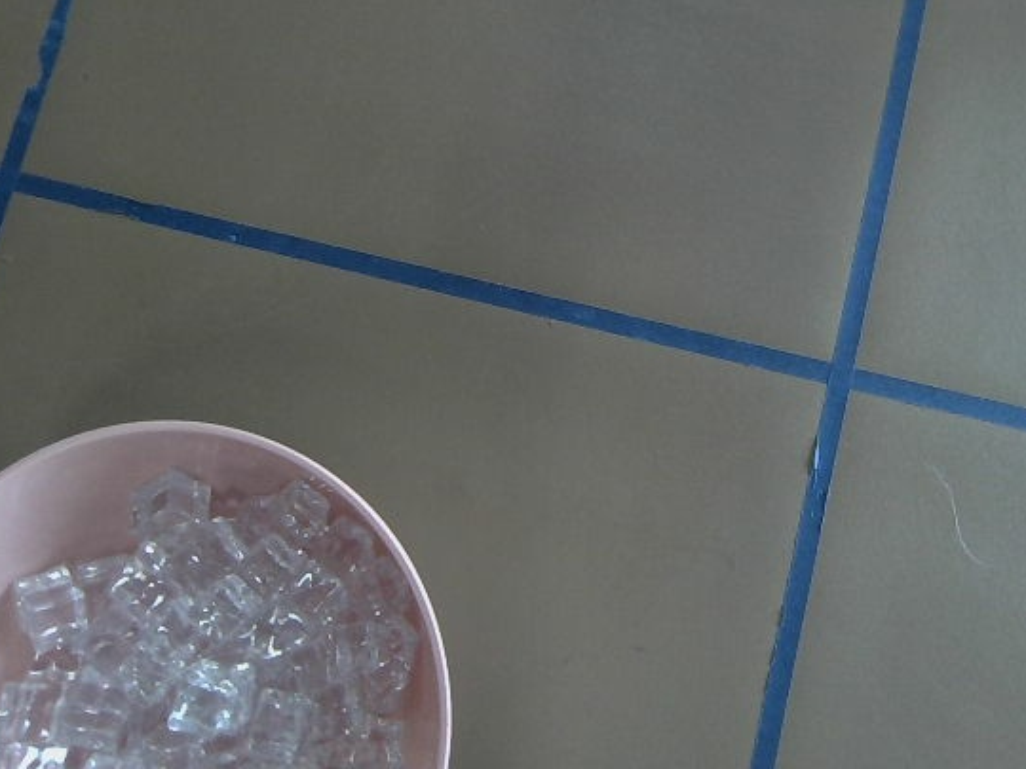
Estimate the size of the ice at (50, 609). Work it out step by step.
True size ≈ 3.0 cm
Opposite edges: (42, 571), (59, 645)
Apparent size = sqrt((59 - 42)^2 + (645 - 571)^2) = 76 px
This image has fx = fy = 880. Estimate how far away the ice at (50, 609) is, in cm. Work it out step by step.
Distance from the camera = focal length * true size / apparent size = 880 * 3.0 / 76 = 34.7 cm
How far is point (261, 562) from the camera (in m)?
0.354
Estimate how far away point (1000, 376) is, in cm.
40.2
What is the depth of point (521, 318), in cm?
40.6
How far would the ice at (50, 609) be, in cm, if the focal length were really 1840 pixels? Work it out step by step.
Distance from the camera = focal length * true size / apparent size = 1840 * 3.0 / 76 = 72.6 cm
